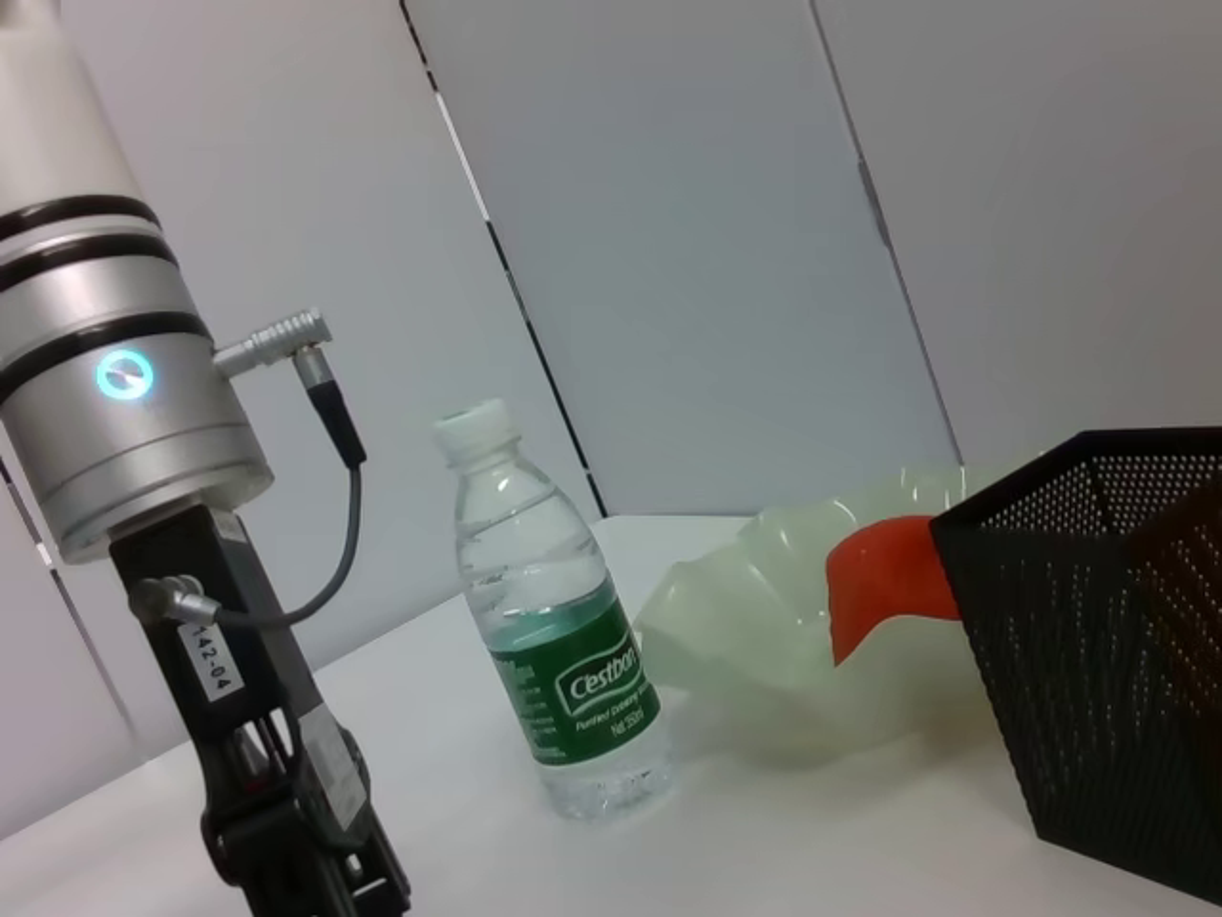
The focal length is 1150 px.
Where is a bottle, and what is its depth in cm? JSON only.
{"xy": [560, 640], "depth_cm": 46.5}
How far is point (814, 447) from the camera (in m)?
0.756
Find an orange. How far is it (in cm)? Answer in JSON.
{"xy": [890, 572], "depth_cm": 45.9}
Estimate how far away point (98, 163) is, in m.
0.361
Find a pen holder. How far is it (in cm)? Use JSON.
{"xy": [1125, 650], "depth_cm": 30.0}
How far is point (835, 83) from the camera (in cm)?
62.2
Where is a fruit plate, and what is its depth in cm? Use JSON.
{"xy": [755, 629], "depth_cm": 56.4}
